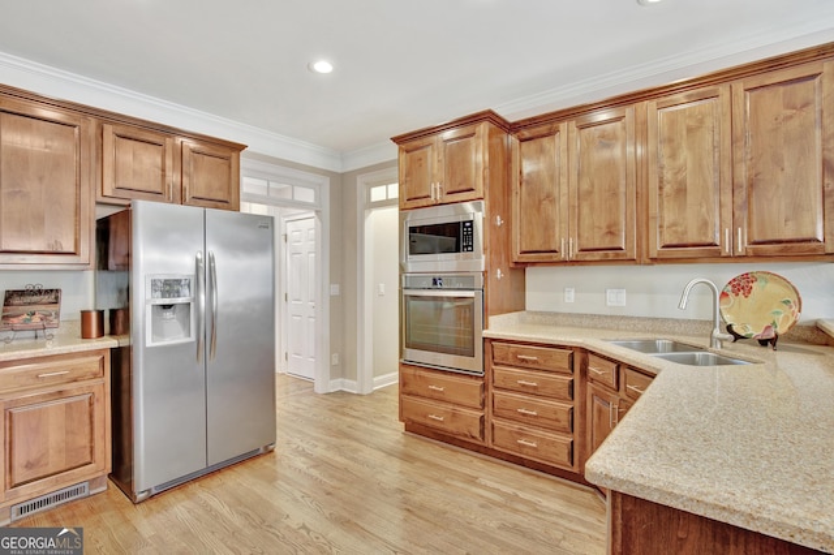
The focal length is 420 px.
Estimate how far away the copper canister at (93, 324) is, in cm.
260.4
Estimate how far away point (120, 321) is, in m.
2.65
